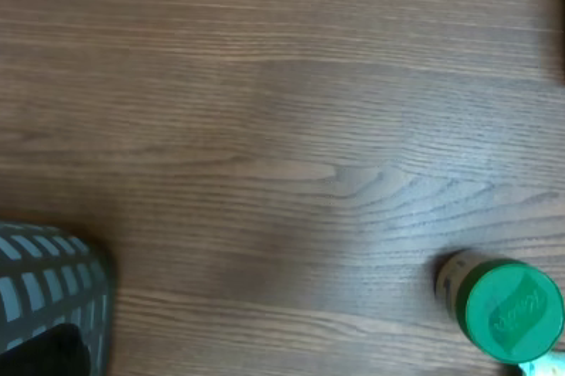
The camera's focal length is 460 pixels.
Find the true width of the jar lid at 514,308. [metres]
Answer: About 0.065 metres across.
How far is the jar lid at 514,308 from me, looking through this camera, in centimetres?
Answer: I'd estimate 29.7 centimetres.
